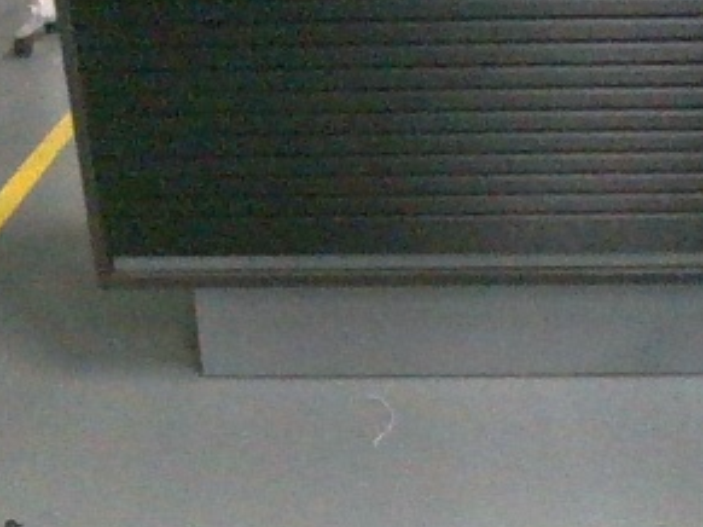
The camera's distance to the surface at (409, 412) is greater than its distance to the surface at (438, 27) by 0.155 m.
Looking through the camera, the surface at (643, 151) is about 1.013 m away.
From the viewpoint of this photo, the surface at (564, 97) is 0.995 m away.
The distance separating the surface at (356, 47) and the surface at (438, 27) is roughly 0.082 m.
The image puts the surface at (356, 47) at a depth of 0.982 m.
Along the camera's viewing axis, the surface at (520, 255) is 1.065 m out.
